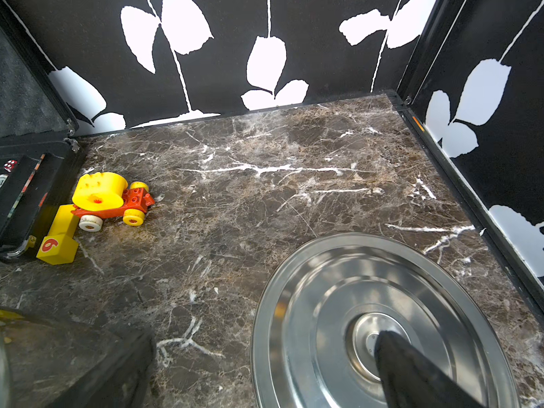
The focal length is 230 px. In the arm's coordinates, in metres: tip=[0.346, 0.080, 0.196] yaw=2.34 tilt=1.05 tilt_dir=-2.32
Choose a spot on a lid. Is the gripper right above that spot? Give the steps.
Lid: pixel (354, 285)
Going straight down, the gripper lands at: (277, 360)
Gap right in the image ≈ 0.093 m
Gap up in the image ≈ 0.072 m
Image right, in the arm's axes = (cos(yaw), sin(yaw)) = (cos(2.34), sin(2.34)) = (-0.696, 0.718)
Image up, in the arm's axes = (-sin(yaw), cos(yaw)) = (-0.718, -0.696)
Move = gap right · image right + gap up · image up = 0.093 · (-0.696, 0.718) + 0.072 · (-0.718, -0.696) = (-0.116, 0.017) m
Goal = tip + move = (0.346, 0.080) + (-0.116, 0.017) = (0.230, 0.097) m
Length of the move = √((-0.116)² + 0.017²) = 0.117 m
Lined up (within 0.02 m)? 0.117 ≥ 0.02, so no
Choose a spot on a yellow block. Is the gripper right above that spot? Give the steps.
Yellow block: pixel (100, 187)
Going straight down, the gripper lands at: (277, 360)
Gap right in the image ≈ -0.230 m
Gap up in the image ≈ 0.179 m
Image right, in the arm's axes = (cos(yaw), sin(yaw)) = (cos(2.34), sin(2.34)) = (-0.696, 0.718)
Image up, in the arm's axes = (-sin(yaw), cos(yaw)) = (-0.718, -0.696)
Move = gap right · image right + gap up · image up = -0.230 · (-0.696, 0.718) + 0.179 · (-0.718, -0.696) = (0.032, -0.290) m
Goal = tip + move = (0.346, 0.080) + (0.032, -0.290) = (0.378, -0.210) m
Length of the move = √(0.032² + (-0.290)²) = 0.292 m
Lined up (within 0.02 m)? 0.292 ≥ 0.02, so no
